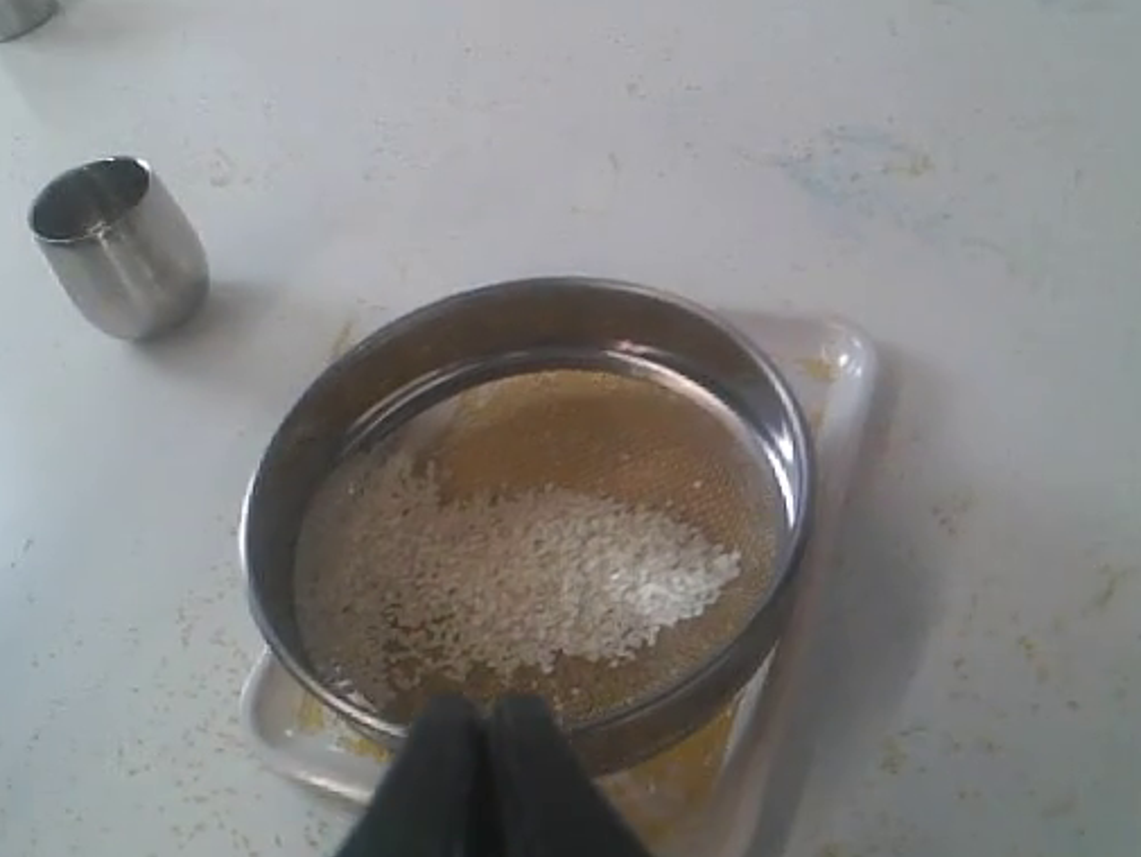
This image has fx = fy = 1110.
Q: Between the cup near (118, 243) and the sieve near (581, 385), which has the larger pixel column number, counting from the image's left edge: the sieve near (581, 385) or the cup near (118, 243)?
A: the sieve
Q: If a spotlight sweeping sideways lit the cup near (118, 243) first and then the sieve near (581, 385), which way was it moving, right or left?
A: right
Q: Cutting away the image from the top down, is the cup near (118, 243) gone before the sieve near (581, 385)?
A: yes
